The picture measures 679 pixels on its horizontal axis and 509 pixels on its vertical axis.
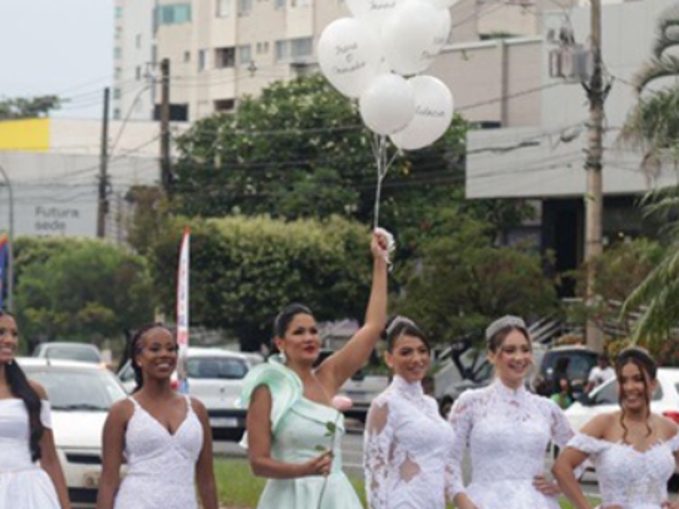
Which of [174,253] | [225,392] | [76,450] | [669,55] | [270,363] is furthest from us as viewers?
[174,253]

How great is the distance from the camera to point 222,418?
4581cm

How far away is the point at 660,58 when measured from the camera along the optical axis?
179 ft

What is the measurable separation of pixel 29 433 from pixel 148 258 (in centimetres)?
6263

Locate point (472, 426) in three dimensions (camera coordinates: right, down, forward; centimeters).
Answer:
(60, 77, 1256)

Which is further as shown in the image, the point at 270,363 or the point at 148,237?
the point at 148,237

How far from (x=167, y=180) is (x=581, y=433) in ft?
177

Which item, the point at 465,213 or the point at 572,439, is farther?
the point at 465,213

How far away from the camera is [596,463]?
12868 millimetres

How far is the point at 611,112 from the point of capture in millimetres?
67405

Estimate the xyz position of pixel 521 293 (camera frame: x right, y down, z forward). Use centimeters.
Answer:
(376, 82, 5815)

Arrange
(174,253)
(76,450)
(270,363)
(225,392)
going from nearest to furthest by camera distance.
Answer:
(270,363) → (76,450) → (225,392) → (174,253)

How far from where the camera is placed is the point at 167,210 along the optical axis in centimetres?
7156

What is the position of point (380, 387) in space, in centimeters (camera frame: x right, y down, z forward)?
(85, 276, 5794)

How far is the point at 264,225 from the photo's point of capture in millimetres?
74827

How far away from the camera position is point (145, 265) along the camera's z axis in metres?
77.3

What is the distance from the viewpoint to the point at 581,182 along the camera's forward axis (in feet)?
223

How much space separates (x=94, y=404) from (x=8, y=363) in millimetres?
14962

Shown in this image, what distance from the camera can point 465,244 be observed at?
193 feet

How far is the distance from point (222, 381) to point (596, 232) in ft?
23.8

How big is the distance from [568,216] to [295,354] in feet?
201

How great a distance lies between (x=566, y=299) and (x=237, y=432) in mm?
14876

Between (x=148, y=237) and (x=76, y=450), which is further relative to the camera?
(x=148, y=237)
